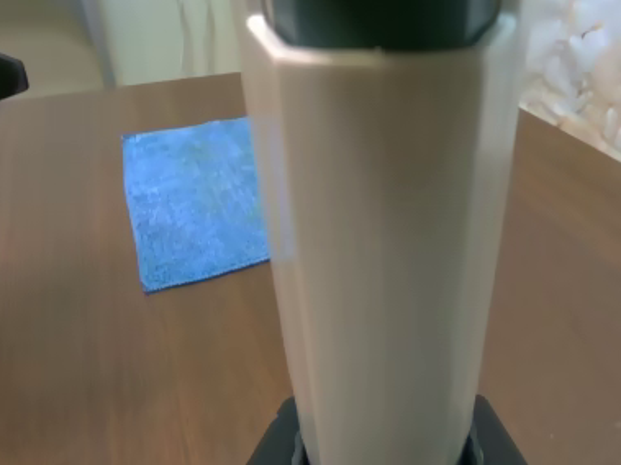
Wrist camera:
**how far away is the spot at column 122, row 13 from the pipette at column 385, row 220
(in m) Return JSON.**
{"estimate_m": 1.48}

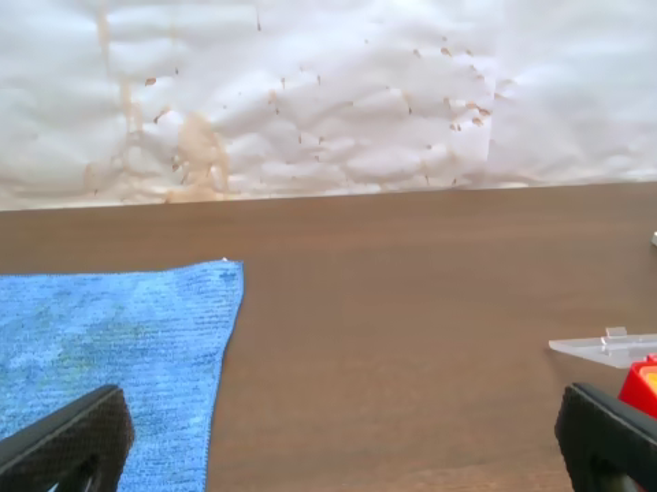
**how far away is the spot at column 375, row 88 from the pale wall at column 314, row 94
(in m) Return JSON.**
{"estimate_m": 0.08}

